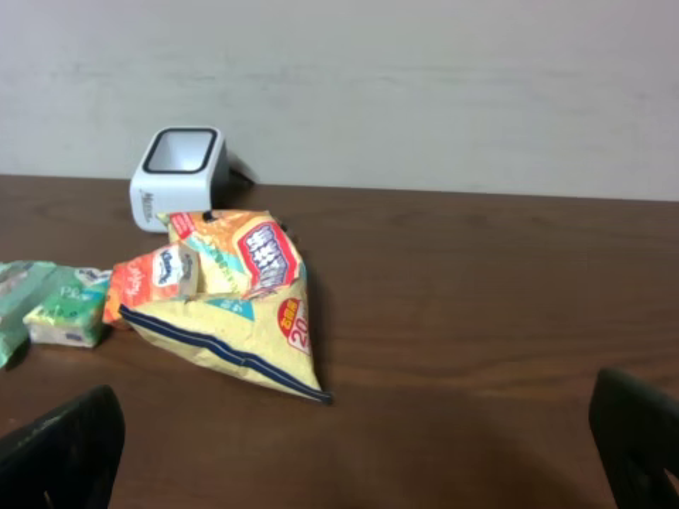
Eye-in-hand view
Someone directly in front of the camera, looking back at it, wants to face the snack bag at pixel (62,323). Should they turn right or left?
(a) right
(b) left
(a)
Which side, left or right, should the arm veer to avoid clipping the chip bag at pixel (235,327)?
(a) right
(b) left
(a)
